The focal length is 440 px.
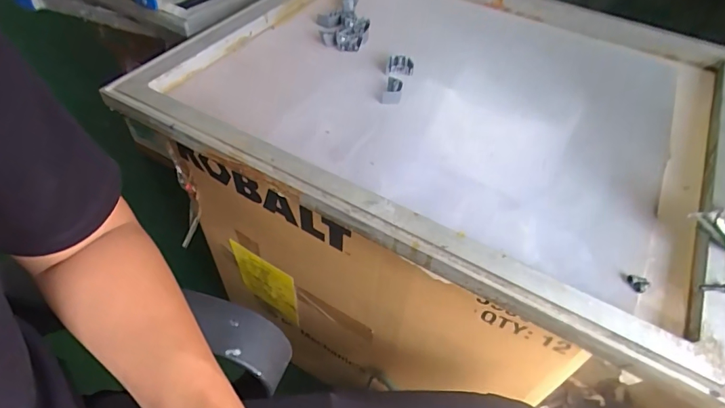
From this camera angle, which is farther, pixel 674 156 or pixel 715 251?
pixel 674 156

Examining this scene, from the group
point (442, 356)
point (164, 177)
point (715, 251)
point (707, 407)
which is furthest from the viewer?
point (164, 177)

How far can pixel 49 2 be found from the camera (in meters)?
0.811

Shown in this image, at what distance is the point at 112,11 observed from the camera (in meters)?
0.761

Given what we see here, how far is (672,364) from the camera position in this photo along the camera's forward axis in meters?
0.337

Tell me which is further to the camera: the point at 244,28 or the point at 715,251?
the point at 244,28

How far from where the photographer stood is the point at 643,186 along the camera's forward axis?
50.2 centimetres

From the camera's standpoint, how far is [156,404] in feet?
0.947

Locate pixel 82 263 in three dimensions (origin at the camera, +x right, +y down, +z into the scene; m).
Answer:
(-0.213, 0.045, 0.334)

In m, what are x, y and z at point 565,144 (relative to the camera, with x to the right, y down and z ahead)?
(0.269, -0.080, 0.583)

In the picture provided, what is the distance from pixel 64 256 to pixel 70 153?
0.311 feet

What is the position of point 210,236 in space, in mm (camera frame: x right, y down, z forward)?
(-262, 55, 757)

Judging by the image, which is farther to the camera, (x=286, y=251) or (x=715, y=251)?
(x=286, y=251)

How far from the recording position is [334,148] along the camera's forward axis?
0.682 meters

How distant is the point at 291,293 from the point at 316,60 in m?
0.364

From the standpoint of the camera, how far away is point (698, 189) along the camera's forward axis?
495mm

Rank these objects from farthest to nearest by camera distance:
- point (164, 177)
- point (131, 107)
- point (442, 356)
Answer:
point (164, 177) → point (442, 356) → point (131, 107)

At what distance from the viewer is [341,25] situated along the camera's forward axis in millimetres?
682

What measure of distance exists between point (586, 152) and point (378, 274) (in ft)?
1.066

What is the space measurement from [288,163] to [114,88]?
0.250 metres

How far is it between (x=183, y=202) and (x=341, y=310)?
38.77 inches

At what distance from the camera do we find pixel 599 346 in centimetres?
35.2

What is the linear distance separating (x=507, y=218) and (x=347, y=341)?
32.6cm
